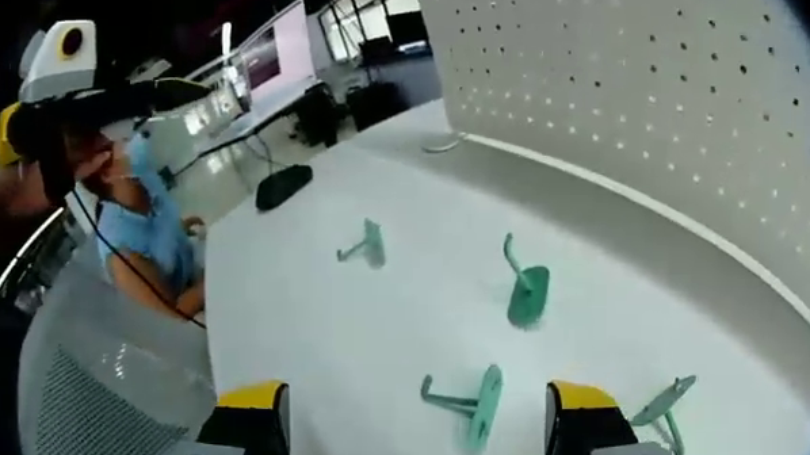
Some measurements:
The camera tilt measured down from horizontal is 36 deg.
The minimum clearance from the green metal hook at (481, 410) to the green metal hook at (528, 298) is 1.5 inches.
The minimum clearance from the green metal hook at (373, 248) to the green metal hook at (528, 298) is 4.0 inches.
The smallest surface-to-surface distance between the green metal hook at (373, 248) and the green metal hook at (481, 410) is 4.4 inches.
